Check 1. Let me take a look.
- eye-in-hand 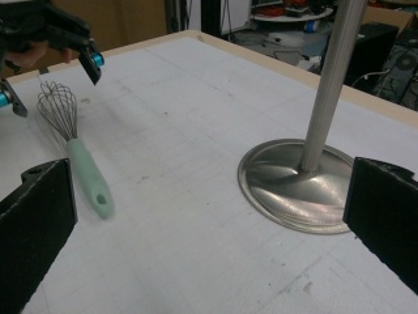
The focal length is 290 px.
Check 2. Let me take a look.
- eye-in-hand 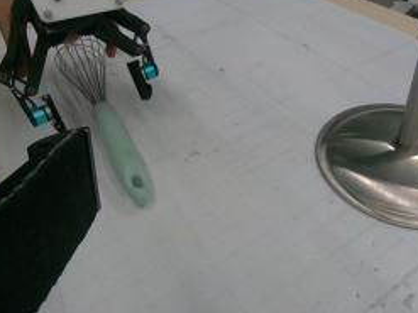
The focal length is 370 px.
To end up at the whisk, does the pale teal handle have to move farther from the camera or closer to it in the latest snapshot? farther
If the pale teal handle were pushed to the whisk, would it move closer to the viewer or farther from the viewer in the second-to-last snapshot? farther
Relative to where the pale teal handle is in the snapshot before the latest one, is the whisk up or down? up
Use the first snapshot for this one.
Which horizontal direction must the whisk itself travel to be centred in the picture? right
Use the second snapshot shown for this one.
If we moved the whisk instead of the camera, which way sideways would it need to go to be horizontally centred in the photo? right
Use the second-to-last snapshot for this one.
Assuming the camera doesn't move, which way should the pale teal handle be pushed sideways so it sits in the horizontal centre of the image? right
